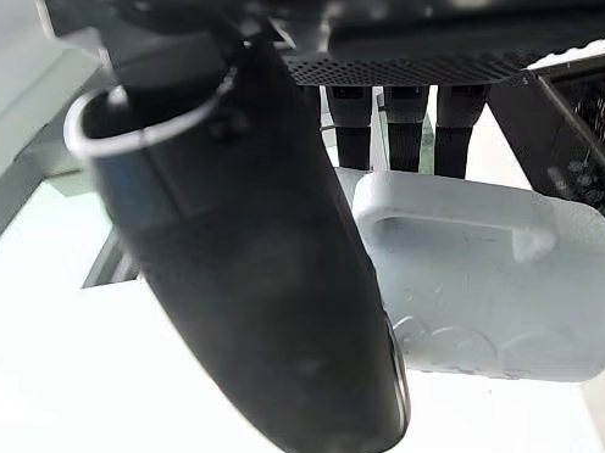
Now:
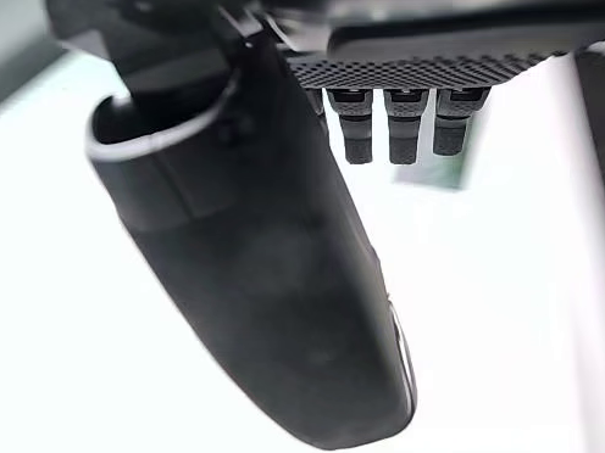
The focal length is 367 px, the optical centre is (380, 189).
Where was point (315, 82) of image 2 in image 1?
on the gripper
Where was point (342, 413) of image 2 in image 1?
on the gripper
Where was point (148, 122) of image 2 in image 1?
on the gripper
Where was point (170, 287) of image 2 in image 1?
on the gripper
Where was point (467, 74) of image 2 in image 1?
on the gripper
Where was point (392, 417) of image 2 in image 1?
on the gripper
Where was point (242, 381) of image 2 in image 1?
on the gripper
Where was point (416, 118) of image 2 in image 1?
on the gripper
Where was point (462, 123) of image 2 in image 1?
on the gripper
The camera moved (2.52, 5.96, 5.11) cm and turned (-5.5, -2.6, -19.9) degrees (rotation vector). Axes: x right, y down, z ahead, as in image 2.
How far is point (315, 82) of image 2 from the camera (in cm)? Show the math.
Match in image 1: it moves with the camera, so can't triangulate
Depth ≈ 8.2 cm
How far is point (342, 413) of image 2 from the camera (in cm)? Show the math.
Match in image 1: it moves with the camera, so can't triangulate
Depth ≈ 7.7 cm
